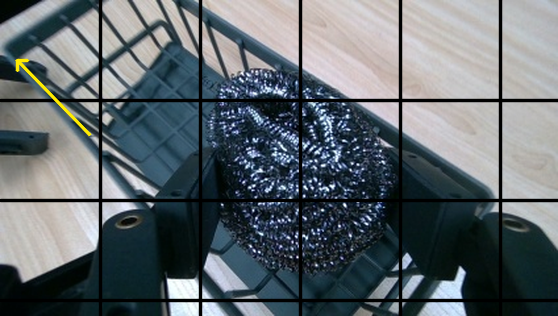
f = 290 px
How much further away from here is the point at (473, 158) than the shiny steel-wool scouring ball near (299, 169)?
13.3 cm.

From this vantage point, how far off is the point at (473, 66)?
24.1 cm.

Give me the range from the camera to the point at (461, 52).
24.9 cm.

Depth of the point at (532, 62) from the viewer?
23.7 cm.

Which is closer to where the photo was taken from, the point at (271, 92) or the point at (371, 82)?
The point at (271, 92).

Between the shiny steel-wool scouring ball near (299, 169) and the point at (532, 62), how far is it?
27.4 cm.

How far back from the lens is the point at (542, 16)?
25.5 cm.

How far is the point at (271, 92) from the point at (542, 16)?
30.7 cm.

